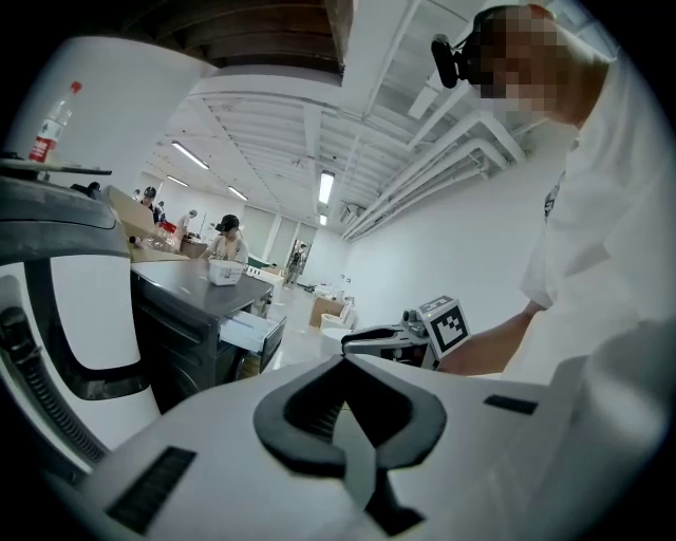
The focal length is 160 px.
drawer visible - Yes
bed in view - No
